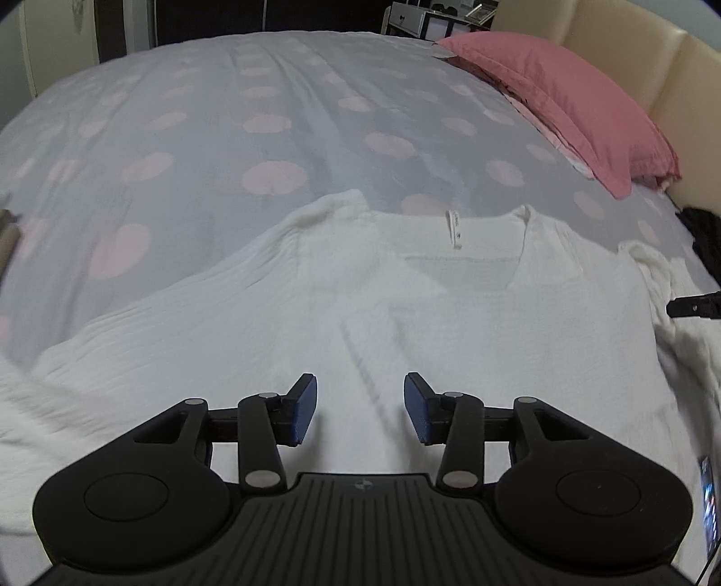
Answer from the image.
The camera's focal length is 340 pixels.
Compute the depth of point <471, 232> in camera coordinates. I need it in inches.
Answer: 12.4 inches
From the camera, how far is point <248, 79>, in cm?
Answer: 48.9 centimetres
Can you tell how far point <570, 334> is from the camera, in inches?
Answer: 10.1 inches
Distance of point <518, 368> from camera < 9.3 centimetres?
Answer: No
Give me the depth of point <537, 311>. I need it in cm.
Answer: 26.7 centimetres
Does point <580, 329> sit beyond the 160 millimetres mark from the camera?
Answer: Yes
